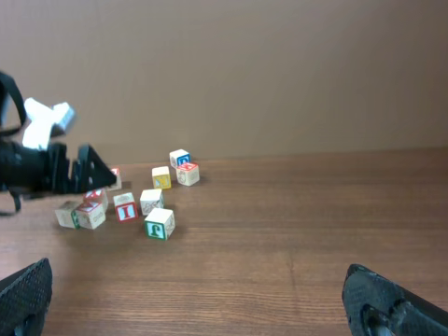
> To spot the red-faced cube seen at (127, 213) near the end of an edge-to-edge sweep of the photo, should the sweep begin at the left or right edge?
Right.
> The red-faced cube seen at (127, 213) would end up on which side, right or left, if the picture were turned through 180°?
Right.
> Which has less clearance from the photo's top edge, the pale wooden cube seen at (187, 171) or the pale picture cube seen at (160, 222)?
The pale wooden cube.
